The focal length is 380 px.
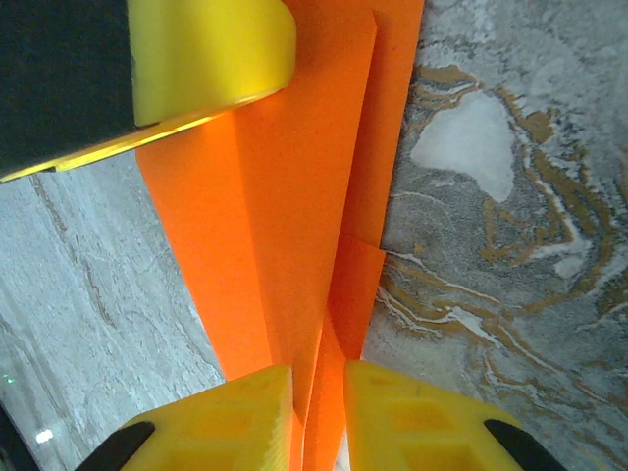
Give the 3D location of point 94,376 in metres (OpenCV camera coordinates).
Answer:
(-0.111, 0.070, 0.190)

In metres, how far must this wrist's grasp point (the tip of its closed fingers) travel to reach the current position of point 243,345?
0.04

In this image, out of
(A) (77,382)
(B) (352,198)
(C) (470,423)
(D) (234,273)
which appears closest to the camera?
(C) (470,423)

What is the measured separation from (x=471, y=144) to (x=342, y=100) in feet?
0.10

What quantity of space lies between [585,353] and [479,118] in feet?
0.16

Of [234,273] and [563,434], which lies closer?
[563,434]

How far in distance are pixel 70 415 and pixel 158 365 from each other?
11.1 cm

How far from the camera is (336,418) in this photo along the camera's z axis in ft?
0.34

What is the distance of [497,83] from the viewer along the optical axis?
2.82 inches

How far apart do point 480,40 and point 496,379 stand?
6.8 centimetres

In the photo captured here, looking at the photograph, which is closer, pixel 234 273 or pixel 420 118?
pixel 420 118

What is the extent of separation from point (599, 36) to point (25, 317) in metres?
0.29

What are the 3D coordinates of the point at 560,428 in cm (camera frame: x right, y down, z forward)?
(4.8, 3.8, 7.5)

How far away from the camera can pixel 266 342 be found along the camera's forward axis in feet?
0.38

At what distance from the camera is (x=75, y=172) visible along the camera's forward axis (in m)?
0.17

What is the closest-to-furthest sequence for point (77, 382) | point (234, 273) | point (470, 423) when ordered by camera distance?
point (470, 423), point (234, 273), point (77, 382)

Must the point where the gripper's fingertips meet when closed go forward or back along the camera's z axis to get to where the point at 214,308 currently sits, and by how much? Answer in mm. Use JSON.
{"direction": "forward", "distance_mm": 34}

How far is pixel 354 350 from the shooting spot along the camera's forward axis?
0.10 m

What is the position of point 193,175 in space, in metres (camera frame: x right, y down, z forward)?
(-0.039, -0.019, 0.122)

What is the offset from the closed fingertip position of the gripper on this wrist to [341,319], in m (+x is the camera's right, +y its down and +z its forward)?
(0.006, -0.014, 0.004)

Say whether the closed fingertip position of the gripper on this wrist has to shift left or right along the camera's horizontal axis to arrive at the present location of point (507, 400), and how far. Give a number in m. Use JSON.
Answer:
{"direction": "right", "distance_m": 0.039}

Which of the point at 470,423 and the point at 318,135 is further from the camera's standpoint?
the point at 318,135

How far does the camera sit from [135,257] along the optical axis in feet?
0.50

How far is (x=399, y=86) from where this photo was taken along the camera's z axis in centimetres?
8.1

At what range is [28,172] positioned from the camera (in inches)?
2.52

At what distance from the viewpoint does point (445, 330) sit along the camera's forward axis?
0.09 meters

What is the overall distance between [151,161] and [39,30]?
8.4 cm
